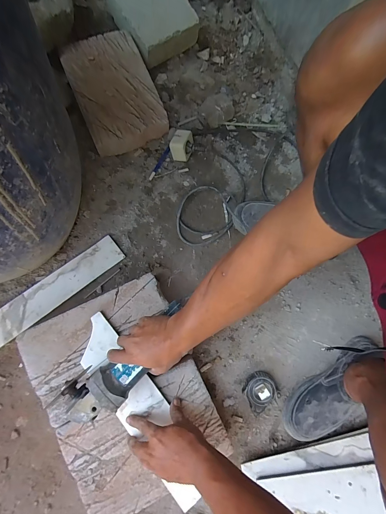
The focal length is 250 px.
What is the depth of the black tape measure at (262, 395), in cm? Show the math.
Edge pixels: (251, 373), (268, 406)
Physical size: about 8.3 cm
Size in pixels = sqrt((268 - 251)^2 + (406 - 373)^2) = 37 px
Depth = focal length * physical size / size in pixels = 250 * 8.3 / 37 = 56.1 cm
